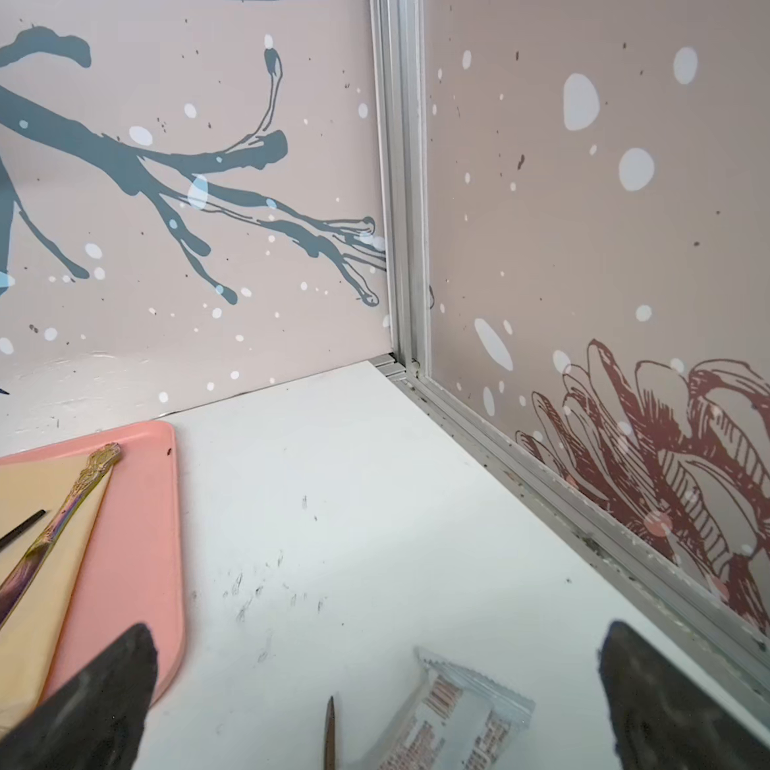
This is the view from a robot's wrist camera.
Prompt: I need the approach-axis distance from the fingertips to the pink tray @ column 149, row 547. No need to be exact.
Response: approx. 160 millimetres

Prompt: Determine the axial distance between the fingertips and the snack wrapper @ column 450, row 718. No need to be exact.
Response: approx. 48 millimetres

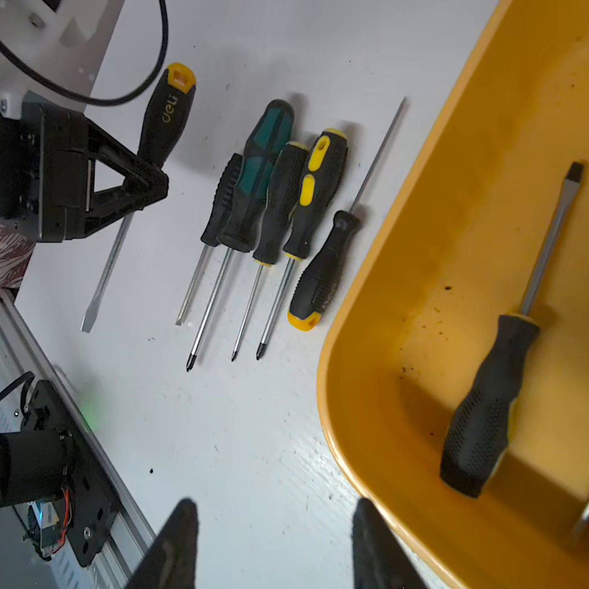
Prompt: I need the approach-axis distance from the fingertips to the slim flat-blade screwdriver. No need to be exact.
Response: approx. 88 millimetres

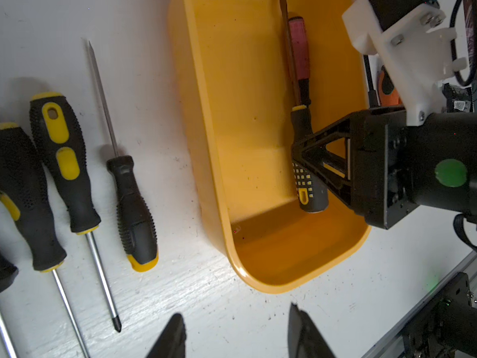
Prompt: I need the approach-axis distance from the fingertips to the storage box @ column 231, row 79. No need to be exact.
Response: approx. 192 millimetres

